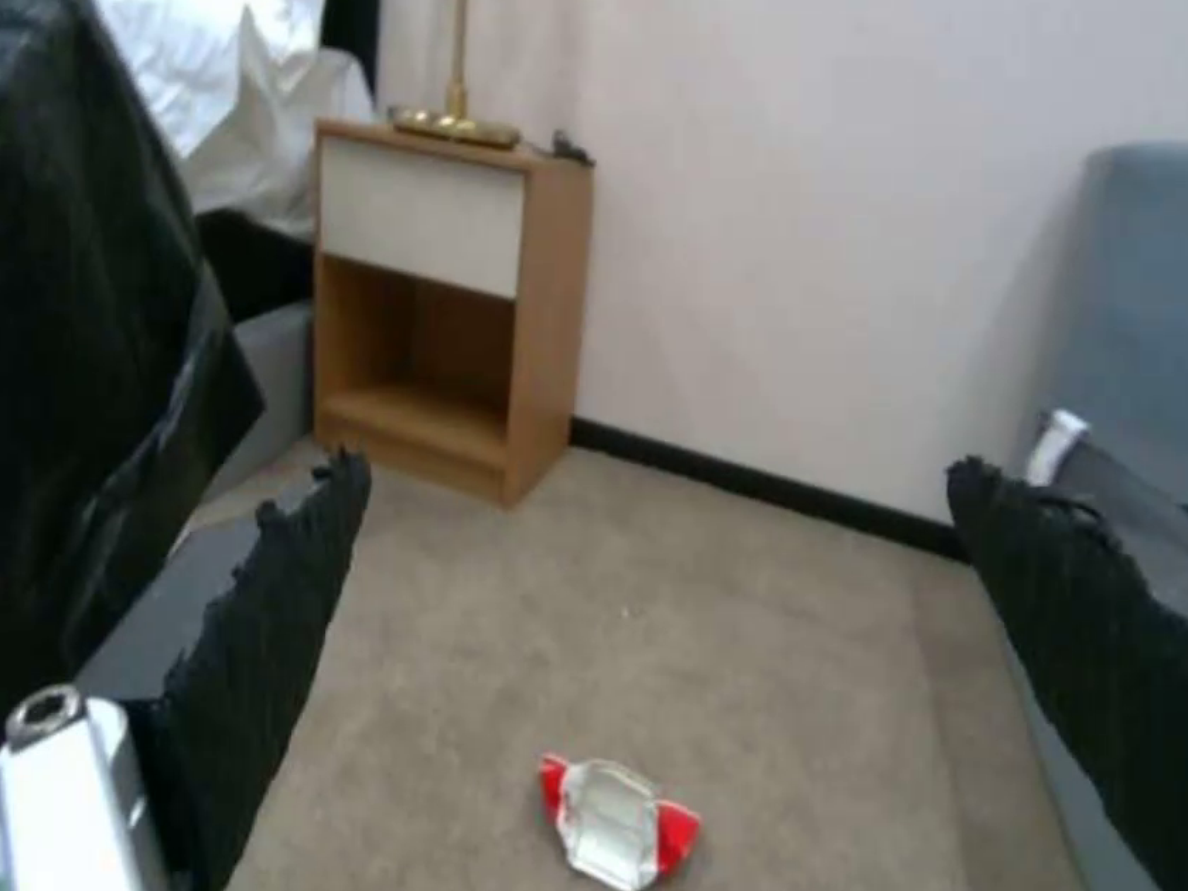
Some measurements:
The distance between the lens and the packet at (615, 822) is 25.0 in.
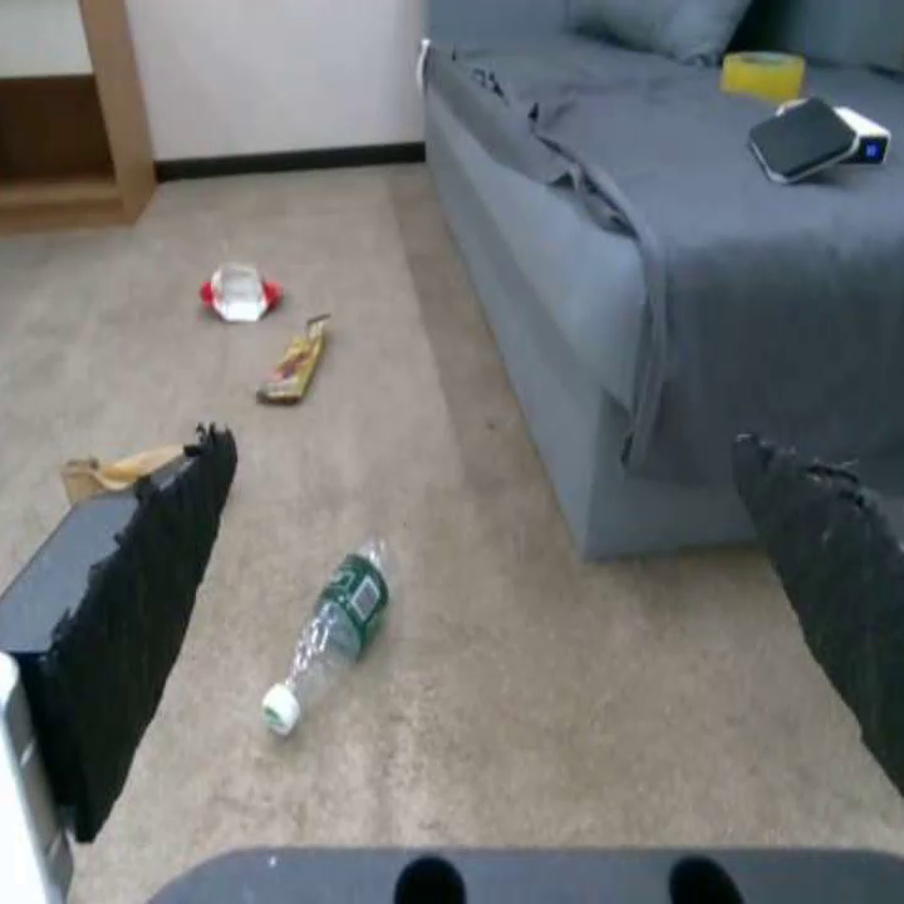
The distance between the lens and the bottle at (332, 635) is 23.8 in.
